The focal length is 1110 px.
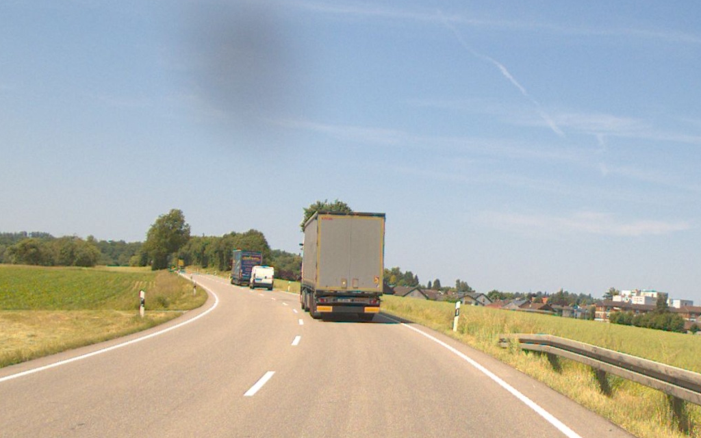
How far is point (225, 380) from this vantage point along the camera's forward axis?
57.4 ft

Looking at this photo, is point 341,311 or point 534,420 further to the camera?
point 341,311

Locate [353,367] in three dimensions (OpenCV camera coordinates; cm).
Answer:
(6, 261, 2032)

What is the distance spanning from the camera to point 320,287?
40.6 m

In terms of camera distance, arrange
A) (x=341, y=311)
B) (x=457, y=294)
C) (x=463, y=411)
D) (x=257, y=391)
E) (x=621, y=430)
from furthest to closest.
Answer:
(x=341, y=311), (x=457, y=294), (x=257, y=391), (x=463, y=411), (x=621, y=430)

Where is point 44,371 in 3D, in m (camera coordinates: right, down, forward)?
(-5.01, 2.41, 18.57)

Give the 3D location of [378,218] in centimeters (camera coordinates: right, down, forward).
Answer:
(102, 0, 4068)

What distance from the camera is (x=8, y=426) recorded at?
473 inches

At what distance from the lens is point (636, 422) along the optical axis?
12.0 m

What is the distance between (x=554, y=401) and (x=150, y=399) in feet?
17.5

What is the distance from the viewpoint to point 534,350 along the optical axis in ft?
71.2

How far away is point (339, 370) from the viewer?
762 inches

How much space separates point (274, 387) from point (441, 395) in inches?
103

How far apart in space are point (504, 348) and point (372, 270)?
15743 millimetres

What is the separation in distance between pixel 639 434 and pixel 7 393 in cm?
857

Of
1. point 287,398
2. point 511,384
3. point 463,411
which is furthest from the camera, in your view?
point 511,384

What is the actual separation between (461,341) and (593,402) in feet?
48.7

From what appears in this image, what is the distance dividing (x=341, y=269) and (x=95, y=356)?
62.2 ft

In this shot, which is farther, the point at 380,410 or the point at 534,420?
the point at 380,410

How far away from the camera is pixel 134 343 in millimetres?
26672

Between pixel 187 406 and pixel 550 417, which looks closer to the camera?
pixel 550 417

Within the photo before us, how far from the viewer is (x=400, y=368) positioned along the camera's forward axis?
66.2 feet

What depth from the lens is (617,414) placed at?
12.9 meters
